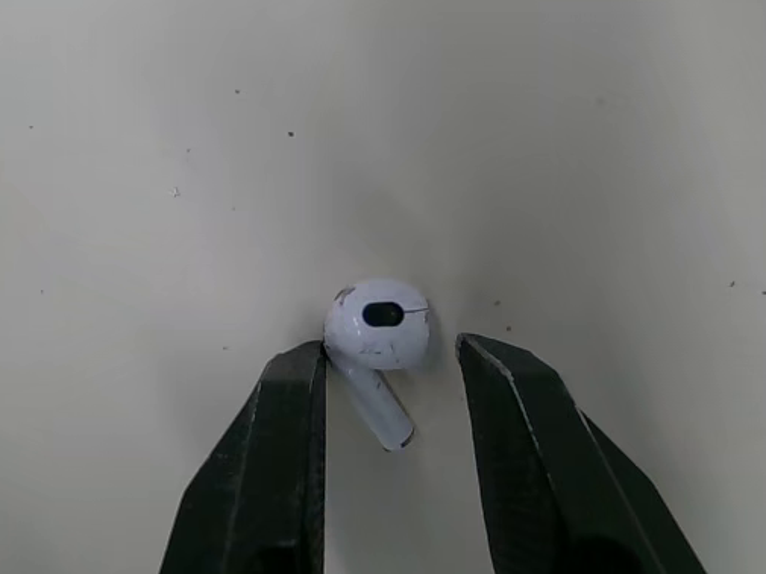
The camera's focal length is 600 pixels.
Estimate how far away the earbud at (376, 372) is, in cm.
10.4
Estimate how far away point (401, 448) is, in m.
0.104
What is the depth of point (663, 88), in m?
0.091
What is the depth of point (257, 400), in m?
0.076
